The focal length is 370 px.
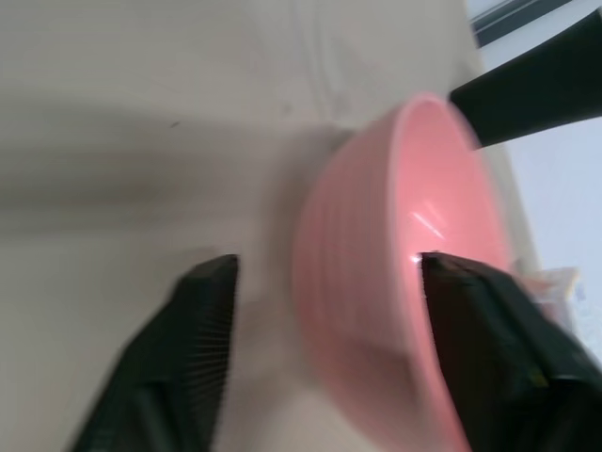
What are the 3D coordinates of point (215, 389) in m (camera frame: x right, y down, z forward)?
(-0.016, 0.033, 0.075)

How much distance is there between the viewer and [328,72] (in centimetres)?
19.1

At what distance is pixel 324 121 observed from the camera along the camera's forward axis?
18.1 cm

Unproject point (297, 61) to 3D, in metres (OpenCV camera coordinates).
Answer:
(0.001, -0.077, 0.174)

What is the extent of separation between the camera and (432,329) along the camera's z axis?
3.53 inches

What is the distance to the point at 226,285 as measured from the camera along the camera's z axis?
85 mm

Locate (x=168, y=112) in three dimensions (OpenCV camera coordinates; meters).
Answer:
(-0.039, -0.035, 0.114)

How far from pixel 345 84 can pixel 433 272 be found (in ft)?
0.465

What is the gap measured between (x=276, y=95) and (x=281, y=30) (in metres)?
0.036

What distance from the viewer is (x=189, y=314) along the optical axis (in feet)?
0.230

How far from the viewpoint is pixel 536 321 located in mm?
64

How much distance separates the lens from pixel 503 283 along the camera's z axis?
7.3 centimetres

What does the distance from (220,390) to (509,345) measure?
5.7 cm

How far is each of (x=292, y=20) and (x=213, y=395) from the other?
6.59 inches

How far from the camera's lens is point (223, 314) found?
0.272 feet

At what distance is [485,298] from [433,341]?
22mm

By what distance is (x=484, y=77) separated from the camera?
1.047 ft
